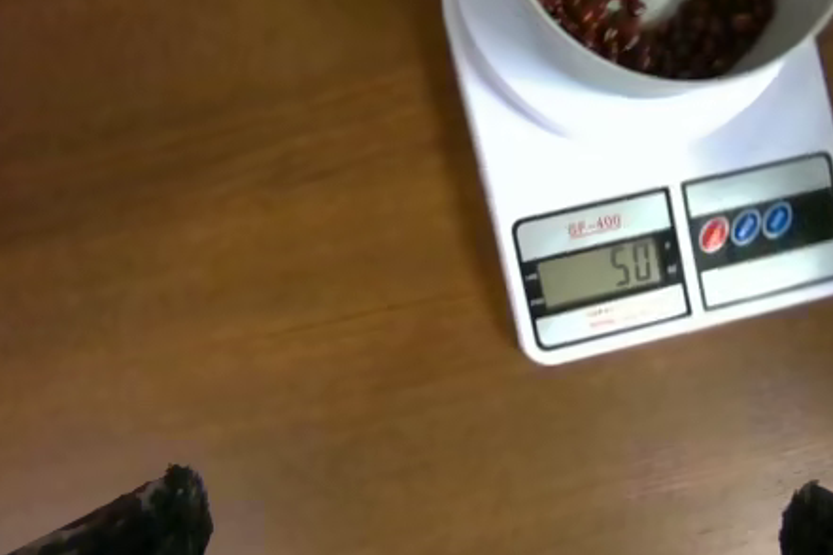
Find the left/right offset of the scale at x=669, y=287 relative to the tips of the gripper.
[1] left: 0.070 m
[2] right: 0.070 m
[2]

the move, not forward, that aims the claw at the bowl at x=646, y=33?
[1] right: 0.053 m / down: 0.060 m
[2] left: 0.053 m / down: 0.060 m
[3] right: 0.053 m / up: 0.060 m
[4] left: 0.053 m / up: 0.060 m
[3]

Does the TCP fall short of the scale at x=669, y=287 after 0.4 m along its heading?
[1] Yes
[2] No
[2]

Along the tool's pointing axis, how far past the tip is the bowl at x=646, y=33?
[1] 0.182 m
[2] 0.038 m
[3] 0.108 m
[4] 0.064 m
[1]

